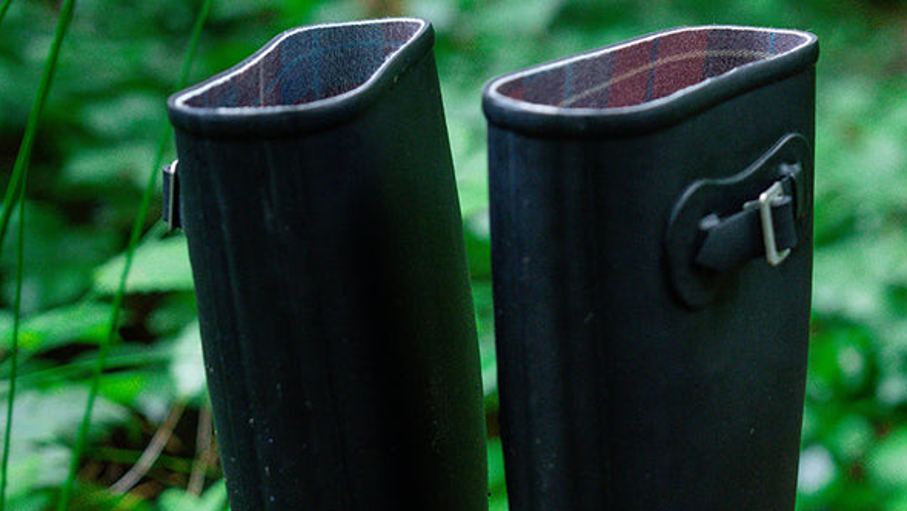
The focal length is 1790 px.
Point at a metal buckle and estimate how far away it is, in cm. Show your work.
Position in the image: (767, 219)
Edge pixels: (770, 185), (770, 265)
Size in the image = 265 − 185 = 80 px
Physical size ≈ 2.8 cm
Distance = focal length × physical size ÷ size in the image = 1790 × 2.8 ÷ 80 = 62.6 cm
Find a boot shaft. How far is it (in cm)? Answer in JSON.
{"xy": [657, 391], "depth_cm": 63.5}
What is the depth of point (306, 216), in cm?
61.9
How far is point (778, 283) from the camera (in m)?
0.659
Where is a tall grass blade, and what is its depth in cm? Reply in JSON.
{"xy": [117, 310], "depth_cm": 80.1}
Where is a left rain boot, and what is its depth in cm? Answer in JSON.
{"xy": [362, 504], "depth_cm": 66.1}
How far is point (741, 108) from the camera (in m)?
0.624
